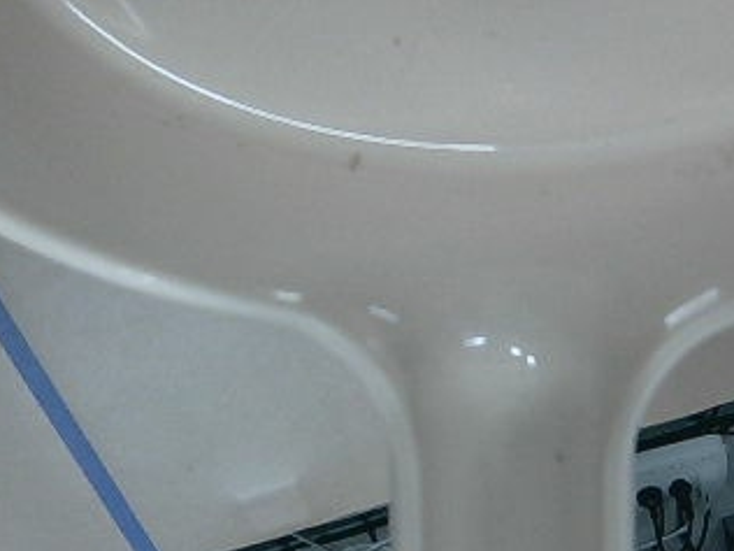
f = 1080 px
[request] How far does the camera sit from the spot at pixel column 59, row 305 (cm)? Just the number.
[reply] 42.9
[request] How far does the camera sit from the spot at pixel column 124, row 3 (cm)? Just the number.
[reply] 19.7
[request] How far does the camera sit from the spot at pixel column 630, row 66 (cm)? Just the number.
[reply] 19.4
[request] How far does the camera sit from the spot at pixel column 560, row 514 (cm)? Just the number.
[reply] 13.9
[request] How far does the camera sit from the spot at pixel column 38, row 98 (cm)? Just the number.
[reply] 17.9
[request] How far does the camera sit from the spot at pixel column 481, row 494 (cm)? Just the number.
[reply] 14.0
